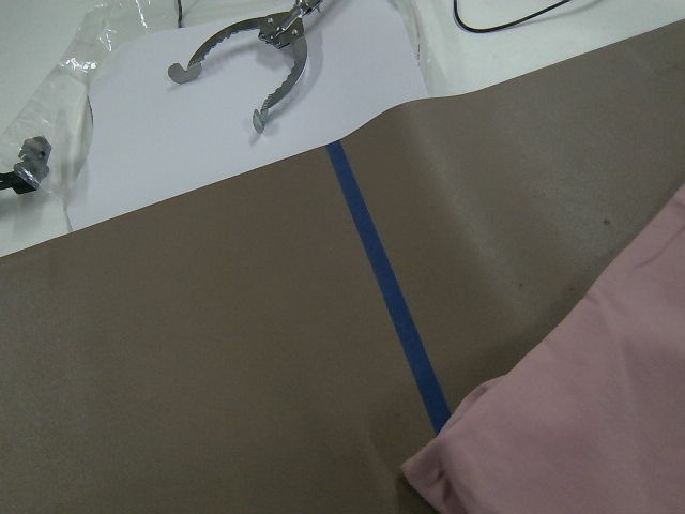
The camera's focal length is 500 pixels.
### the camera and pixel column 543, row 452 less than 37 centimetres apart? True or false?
True

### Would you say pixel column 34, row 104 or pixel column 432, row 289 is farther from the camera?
Pixel column 34, row 104

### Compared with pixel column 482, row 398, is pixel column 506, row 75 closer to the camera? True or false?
False

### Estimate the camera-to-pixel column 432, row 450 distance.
22.8 centimetres

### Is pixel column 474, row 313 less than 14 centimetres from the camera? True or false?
False

